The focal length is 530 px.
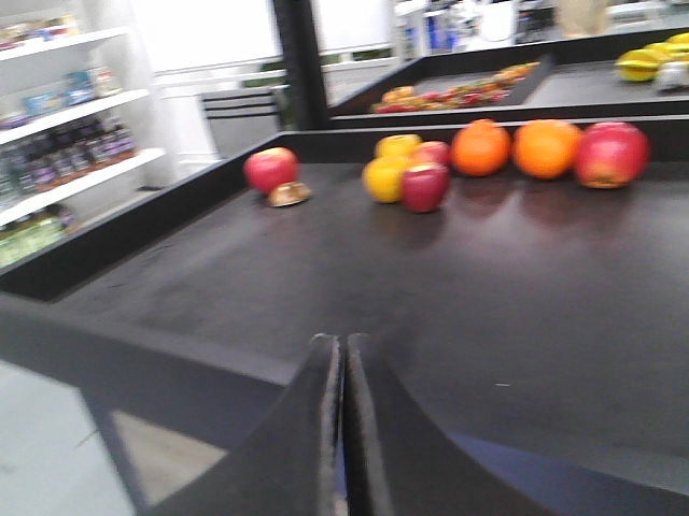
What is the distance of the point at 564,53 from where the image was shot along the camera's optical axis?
1608 mm

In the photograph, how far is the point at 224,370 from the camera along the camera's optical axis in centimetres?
45.4

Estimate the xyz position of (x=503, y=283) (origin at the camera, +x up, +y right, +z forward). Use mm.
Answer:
(-47, 188, 622)

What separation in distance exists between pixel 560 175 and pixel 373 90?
0.791 meters

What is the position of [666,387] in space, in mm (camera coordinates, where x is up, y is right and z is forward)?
(-119, 266, 439)

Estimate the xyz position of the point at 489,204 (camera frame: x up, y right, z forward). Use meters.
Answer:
(0.060, 0.230, 0.831)

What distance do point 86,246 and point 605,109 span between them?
91.0 cm

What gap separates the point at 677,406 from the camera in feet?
1.376

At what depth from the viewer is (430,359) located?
52.3 centimetres

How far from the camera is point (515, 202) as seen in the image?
2.697 feet

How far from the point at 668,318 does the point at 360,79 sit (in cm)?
153.9

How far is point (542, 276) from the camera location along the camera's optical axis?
2.038 ft

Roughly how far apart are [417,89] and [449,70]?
0.591 ft

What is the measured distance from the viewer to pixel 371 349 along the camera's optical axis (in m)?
0.111

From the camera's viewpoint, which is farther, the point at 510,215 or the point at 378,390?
the point at 510,215

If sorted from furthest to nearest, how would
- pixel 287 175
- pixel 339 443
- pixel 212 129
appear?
pixel 212 129 → pixel 287 175 → pixel 339 443

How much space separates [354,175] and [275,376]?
27.40 inches

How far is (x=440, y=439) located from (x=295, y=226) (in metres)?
0.820

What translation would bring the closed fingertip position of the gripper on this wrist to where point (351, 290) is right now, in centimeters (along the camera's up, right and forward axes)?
(-3.0, 1.2, 54.8)

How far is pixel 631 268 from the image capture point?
604 mm

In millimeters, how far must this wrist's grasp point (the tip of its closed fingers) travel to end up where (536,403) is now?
380

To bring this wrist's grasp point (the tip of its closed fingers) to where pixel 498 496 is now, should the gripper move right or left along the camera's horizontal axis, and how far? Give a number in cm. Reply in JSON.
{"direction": "right", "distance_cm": 1.8}

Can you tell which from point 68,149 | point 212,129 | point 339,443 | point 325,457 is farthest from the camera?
point 68,149

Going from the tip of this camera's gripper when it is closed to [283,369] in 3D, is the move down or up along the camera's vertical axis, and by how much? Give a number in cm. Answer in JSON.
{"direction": "down", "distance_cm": 7.4}

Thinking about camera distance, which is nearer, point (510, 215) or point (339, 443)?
point (339, 443)

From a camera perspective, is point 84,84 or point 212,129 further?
point 84,84

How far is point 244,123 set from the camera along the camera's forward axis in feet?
7.363
